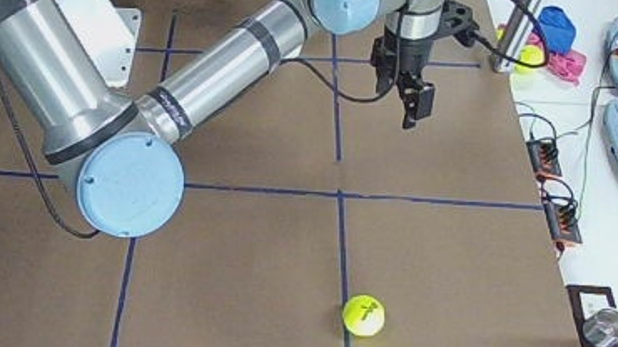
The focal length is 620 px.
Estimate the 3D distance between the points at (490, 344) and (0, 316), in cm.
85.0
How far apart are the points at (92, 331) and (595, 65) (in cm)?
142.9
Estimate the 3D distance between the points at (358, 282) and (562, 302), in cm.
36.1
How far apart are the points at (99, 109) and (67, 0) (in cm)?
76.6
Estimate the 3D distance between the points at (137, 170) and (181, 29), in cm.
96.2
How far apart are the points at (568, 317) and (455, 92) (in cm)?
56.5
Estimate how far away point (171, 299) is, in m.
1.10
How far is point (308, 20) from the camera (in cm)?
86.3
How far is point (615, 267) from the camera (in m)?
1.26
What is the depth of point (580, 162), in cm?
140.4
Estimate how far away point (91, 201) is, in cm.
63.4
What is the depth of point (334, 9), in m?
0.77
